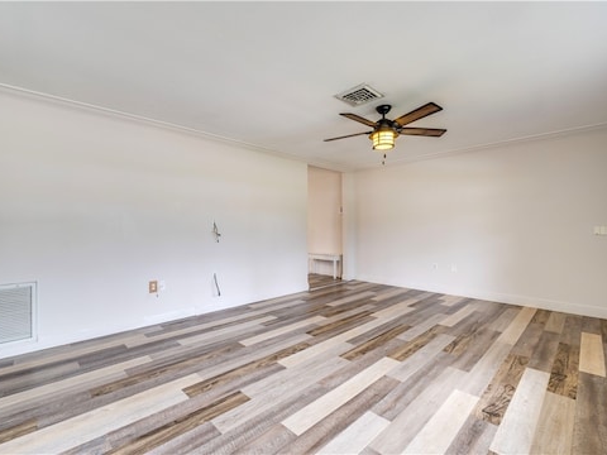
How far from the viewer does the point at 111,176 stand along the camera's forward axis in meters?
3.43

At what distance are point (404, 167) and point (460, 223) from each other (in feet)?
4.91

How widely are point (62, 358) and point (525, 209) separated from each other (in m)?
5.93

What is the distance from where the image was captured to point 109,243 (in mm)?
3428

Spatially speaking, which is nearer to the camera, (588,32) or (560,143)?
(588,32)

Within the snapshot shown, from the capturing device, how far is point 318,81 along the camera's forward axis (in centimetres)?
263

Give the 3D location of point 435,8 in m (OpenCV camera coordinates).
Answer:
(0.78, -1.29, 1.76)

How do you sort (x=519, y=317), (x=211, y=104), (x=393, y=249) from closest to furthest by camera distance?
(x=211, y=104), (x=519, y=317), (x=393, y=249)

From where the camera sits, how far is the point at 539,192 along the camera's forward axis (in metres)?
4.33

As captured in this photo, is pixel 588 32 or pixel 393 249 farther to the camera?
pixel 393 249

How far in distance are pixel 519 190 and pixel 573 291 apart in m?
1.55

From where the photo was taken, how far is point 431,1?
1.72 m

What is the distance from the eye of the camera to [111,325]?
3.42 m

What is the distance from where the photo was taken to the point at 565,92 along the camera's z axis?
2.83 meters

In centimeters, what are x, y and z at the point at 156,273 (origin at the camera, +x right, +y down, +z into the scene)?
(-184, 57, 379)

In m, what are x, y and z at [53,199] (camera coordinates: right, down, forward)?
(-2.53, -0.29, 3.09)

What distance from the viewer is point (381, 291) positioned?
5436mm

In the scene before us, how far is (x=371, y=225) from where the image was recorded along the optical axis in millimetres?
6361

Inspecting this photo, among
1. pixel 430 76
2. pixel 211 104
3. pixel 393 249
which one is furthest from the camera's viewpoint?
pixel 393 249

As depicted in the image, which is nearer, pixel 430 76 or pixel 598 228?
pixel 430 76

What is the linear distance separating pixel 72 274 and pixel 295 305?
278cm

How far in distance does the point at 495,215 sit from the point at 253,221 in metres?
3.81

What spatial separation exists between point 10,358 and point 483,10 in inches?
182
